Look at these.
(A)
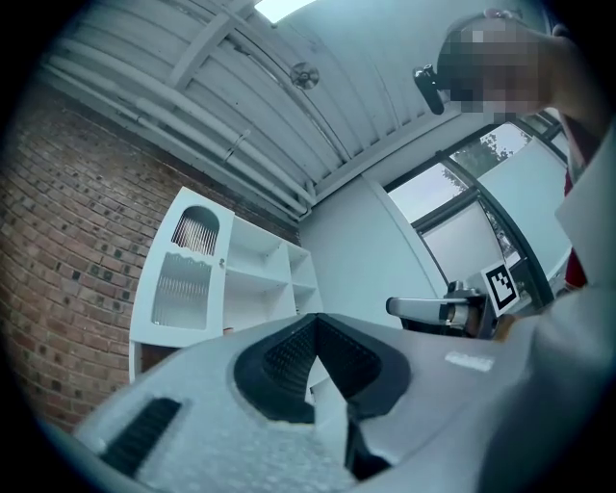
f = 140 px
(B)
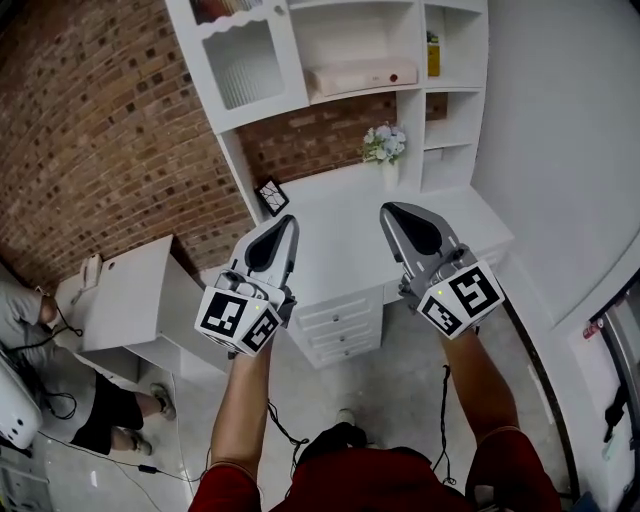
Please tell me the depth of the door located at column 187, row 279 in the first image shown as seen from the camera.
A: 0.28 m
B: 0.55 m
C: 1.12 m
B
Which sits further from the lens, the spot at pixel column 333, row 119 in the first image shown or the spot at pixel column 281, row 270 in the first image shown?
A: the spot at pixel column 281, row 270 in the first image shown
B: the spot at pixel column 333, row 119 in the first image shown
B
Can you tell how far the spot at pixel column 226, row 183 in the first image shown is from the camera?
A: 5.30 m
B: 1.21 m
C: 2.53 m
B
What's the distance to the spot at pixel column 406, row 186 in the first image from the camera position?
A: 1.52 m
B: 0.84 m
A
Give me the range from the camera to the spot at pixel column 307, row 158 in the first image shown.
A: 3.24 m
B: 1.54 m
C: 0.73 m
B
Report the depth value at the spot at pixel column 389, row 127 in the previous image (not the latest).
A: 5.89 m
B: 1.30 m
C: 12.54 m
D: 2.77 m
B
